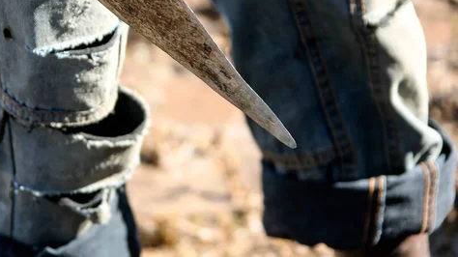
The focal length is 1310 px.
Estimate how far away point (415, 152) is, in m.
1.17
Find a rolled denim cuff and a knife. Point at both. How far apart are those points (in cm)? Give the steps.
Rolled denim cuff: pixel (361, 204), depth ≈ 117.1 cm
Knife: pixel (146, 2), depth ≈ 94.7 cm
Difference in the image plane ≈ 26.0 cm
Depth difference = 117.1 − 94.7 = 22.4 cm
Total distance = √(difference in the image plane² + depth difference²) = √(26.0² + 22.4²) = 34.3 cm
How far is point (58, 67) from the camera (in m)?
1.02
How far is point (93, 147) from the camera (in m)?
1.07
